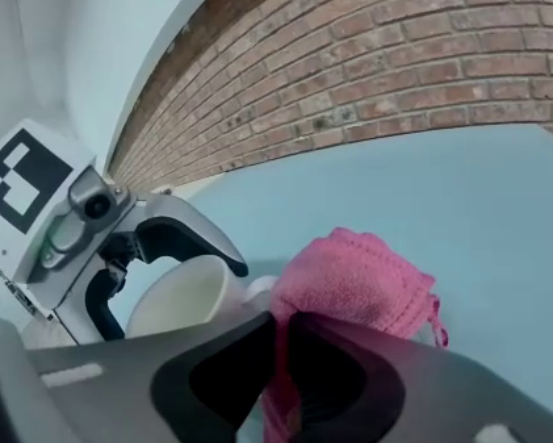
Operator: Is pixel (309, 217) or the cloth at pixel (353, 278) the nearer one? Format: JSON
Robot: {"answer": "cloth at pixel (353, 278)"}
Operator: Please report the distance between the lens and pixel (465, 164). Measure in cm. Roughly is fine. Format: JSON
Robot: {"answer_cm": 24}
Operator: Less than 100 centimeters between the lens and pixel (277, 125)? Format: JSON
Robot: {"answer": true}
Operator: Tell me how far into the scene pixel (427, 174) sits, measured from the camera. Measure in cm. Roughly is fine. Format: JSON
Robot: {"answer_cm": 27}
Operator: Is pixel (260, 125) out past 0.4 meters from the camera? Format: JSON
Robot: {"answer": true}
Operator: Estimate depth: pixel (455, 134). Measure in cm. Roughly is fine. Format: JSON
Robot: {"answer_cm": 34}
